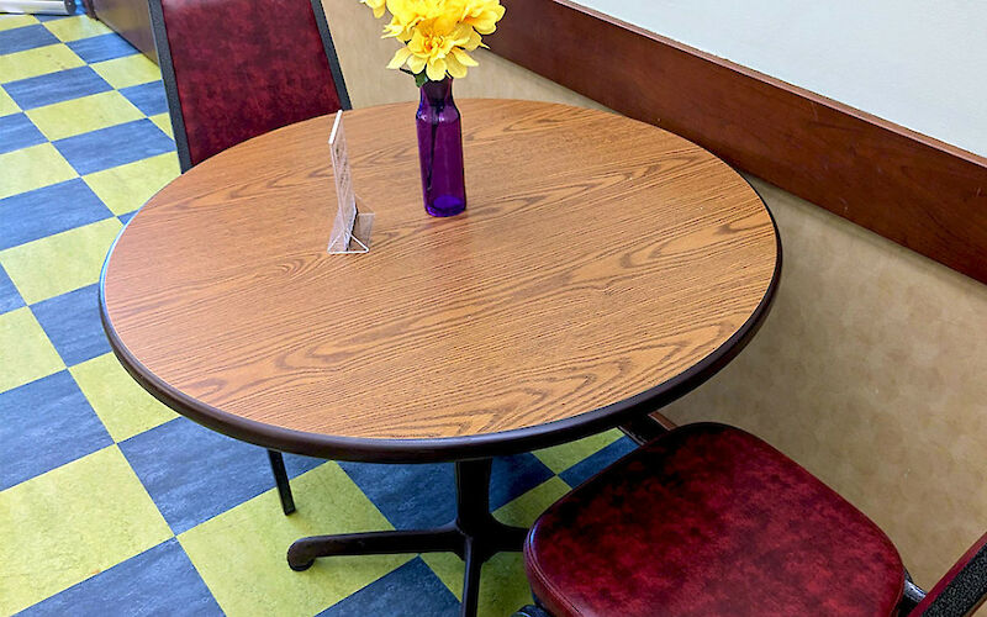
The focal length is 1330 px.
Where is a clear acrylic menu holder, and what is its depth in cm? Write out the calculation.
Pixel: (347, 200)
Opposite edges: (336, 112), (353, 252)
Apparent size = √((353 - 336)² + (252 - 112)²) = 141 px
Actual size ≈ 20.2 cm
Distance from the camera = focal length × actual size / apparent size = 1330 × 20.2 / 141 = 190.5 cm
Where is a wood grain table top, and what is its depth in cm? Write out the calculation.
Pixel: (442, 298)
Opposite edges: (106, 312), (777, 258)
Apparent size = √((777 - 106)² + (312 - 258)²) = 673 px
Actual size ≈ 92.3 cm
Distance from the camera = focal length × actual size / apparent size = 1330 × 92.3 / 673 = 182.4 cm
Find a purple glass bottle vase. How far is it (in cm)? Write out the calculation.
Pixel: (441, 149)
Opposite edges: (436, 82), (446, 215)
Apparent size = √((446 - 436)² + (215 - 82)²) = 133 px
Actual size ≈ 19.5 cm
Distance from the camera = focal length × actual size / apparent size = 1330 × 19.5 / 133 = 195.0 cm
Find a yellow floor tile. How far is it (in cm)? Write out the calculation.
Pixel: (83, 115)
Opposite edges: (31, 121), (140, 110)
Apparent size = √((140 - 31)² + (121 - 110)²) = 110 px
Actual size ≈ 33.5 cm
Distance from the camera = focal length × actual size / apparent size = 1330 × 33.5 / 110 = 405.0 cm
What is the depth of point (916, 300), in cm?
200.4
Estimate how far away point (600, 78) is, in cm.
244.2
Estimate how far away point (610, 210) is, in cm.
199.5
